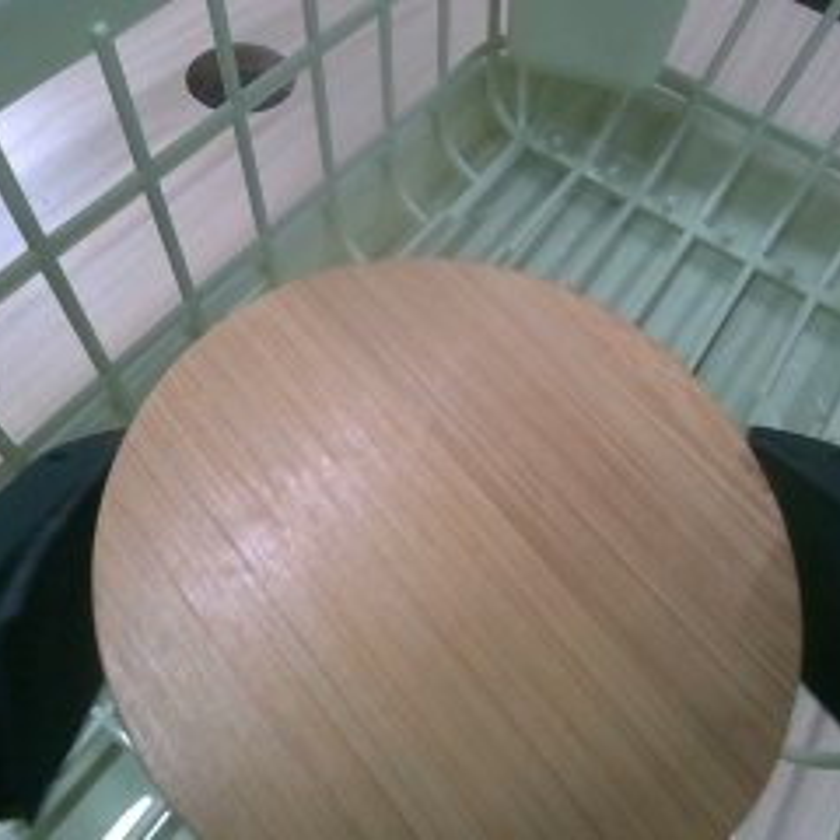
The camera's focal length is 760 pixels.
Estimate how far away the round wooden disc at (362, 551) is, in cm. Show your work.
Actual size ≈ 6.3 cm
Endpoints: (96, 551), (789, 551)
Apparent size = 789 - 96 = 693 px
Depth = focal length × actual size / apparent size = 760 × 6.3 / 693 = 6.9 cm
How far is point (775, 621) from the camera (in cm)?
6.7
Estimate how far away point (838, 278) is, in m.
0.264
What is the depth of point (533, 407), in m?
0.074
